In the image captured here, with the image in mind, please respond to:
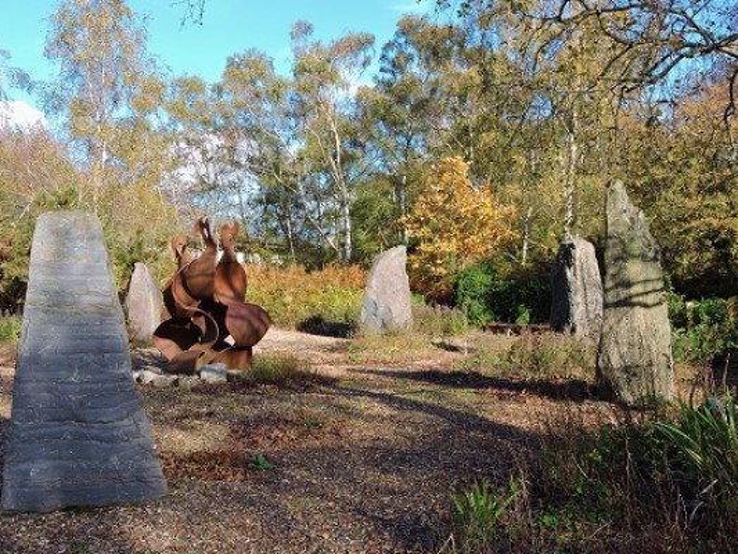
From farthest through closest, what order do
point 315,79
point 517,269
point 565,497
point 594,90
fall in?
1. point 315,79
2. point 517,269
3. point 594,90
4. point 565,497

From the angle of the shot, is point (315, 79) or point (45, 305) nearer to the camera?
point (45, 305)

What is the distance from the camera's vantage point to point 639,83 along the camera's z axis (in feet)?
20.2

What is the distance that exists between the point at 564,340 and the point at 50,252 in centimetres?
742

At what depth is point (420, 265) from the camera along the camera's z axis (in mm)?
20903

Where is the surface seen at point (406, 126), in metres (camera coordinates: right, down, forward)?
(1.70, -6.82, 30.48)

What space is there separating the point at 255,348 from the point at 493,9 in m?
7.66

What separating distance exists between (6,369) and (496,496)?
8.36 m

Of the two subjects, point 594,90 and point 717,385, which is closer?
point 594,90

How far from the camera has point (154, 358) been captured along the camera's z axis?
1067 cm

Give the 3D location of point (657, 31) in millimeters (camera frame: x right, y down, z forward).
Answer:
(2580, -2202, 5962)

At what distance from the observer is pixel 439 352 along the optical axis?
454 inches

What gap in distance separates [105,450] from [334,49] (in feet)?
96.8

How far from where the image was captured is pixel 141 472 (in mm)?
3885

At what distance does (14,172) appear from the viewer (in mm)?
31845

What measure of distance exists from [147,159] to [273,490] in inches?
728

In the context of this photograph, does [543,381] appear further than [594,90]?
Yes

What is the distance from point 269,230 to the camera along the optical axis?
36056mm

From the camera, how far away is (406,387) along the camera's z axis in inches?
322

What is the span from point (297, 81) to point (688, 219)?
21.6 m

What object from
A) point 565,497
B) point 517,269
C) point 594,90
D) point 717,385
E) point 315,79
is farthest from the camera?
point 315,79

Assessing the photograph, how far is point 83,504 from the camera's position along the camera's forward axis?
374cm

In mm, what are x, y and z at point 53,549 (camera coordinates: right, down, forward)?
(-1489, 1284, 3215)
